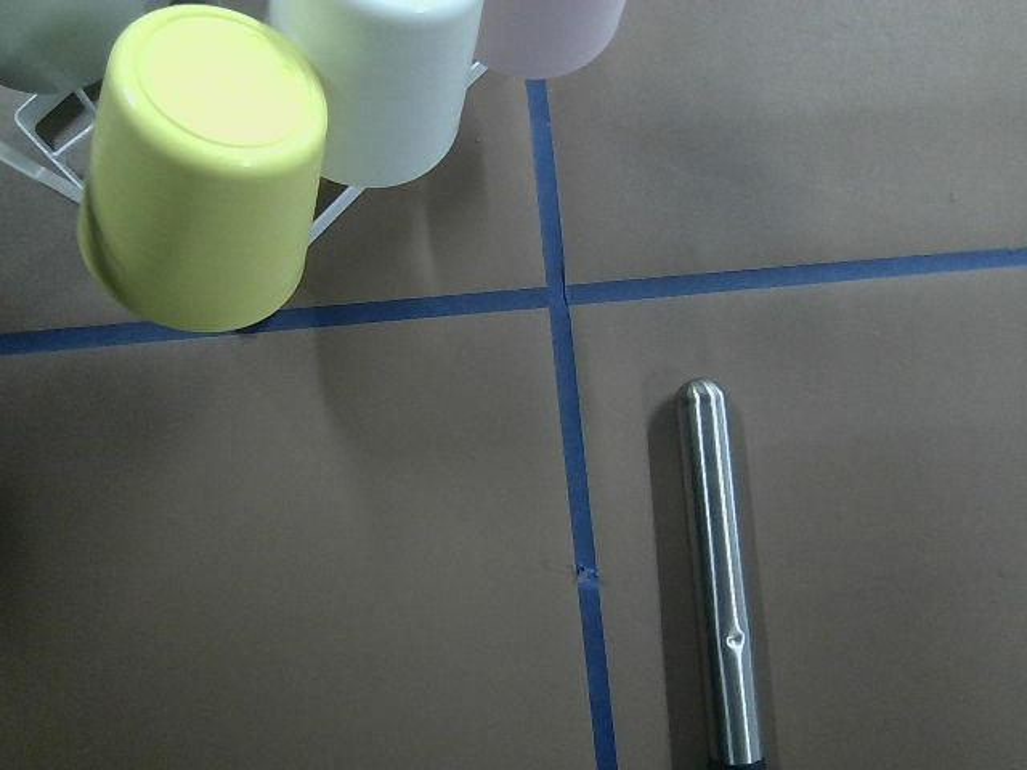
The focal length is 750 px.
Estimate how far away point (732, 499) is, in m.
0.350
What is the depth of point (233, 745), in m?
0.336
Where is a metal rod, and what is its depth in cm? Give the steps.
Position in the image: (719, 579)
Edge pixels: (701, 578), (742, 573)
Size in pixels = √((742 - 701)² + (578 - 573)²) = 41 px
Physical size ≈ 1.9 cm
Distance = focal length × physical size / size in pixels = 750 × 1.9 / 41 = 34.8 cm
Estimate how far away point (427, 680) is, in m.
0.344
